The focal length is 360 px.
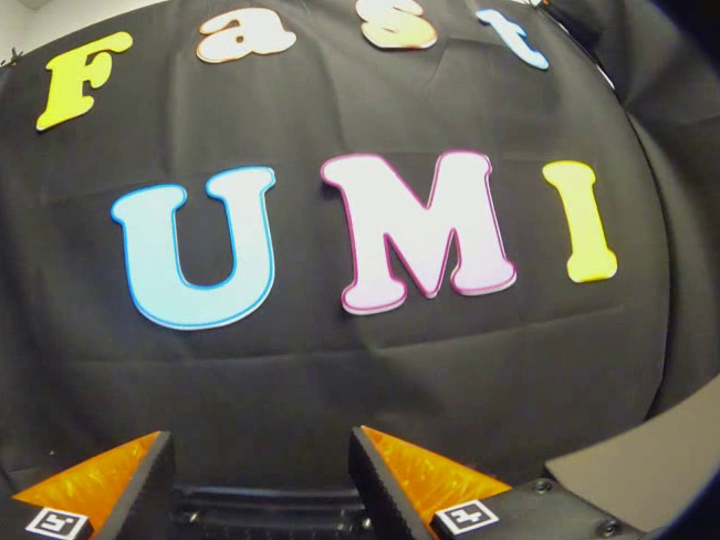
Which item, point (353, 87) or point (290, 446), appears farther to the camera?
point (353, 87)

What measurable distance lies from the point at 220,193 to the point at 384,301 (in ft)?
1.290

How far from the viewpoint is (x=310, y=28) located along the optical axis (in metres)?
0.721

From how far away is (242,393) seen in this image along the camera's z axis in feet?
1.988

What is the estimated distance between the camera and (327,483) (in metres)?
0.599

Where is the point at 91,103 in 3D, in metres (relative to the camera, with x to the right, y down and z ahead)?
(-0.633, -0.508, 0.635)

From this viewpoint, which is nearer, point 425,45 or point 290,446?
point 290,446

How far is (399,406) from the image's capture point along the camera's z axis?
0.640 m

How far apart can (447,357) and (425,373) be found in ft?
0.177

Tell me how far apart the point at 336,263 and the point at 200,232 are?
0.268 metres

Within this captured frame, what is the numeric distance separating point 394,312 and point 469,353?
0.180m

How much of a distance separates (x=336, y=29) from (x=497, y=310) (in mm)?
835

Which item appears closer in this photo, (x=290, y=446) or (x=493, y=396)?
(x=290, y=446)

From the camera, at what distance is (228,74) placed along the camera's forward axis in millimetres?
687

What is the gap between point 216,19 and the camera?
69.7cm

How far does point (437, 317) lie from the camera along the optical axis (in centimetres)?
67.3

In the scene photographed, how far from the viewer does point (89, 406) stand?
0.552 m

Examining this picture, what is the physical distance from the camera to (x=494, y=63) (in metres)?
0.766

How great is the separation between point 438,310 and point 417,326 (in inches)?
2.14

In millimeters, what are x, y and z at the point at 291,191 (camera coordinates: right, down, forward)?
(-126, -172, 673)

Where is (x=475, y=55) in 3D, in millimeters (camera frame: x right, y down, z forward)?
(351, -631, 763)
